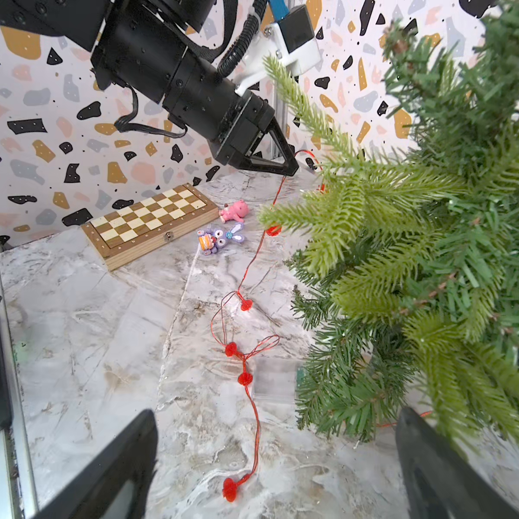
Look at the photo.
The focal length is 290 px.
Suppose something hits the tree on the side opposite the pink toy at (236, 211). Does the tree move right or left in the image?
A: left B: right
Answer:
A
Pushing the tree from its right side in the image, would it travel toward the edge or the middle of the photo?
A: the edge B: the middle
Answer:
B
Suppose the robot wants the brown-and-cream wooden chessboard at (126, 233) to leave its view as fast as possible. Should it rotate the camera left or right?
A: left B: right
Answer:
B
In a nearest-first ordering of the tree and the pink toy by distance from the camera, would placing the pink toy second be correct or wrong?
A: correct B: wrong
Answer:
A
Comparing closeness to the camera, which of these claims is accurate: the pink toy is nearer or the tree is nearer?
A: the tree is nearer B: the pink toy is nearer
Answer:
A
